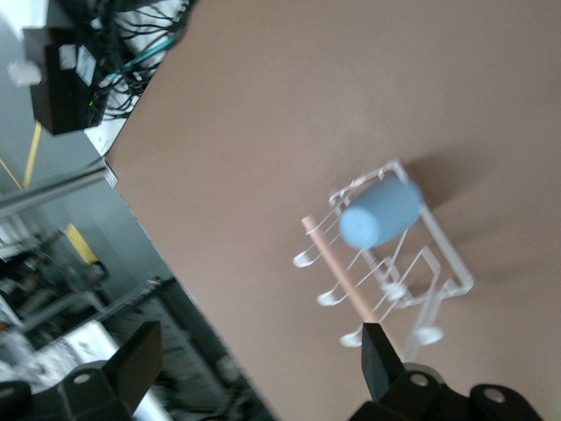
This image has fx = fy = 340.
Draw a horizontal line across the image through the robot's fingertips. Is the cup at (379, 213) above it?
Yep.
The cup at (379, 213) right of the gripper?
Yep.
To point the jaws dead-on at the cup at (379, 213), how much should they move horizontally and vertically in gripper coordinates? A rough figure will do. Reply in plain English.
The alignment correction needed for the cup at (379, 213) in the tool frame is 0.12 metres to the right and 0.04 metres up.
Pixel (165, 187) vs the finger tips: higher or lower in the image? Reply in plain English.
In the image, pixel (165, 187) appears higher than the finger tips.
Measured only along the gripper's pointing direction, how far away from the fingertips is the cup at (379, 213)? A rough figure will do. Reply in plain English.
For the fingertips to be even with the cup at (379, 213), the arm must advance 0.23 metres.
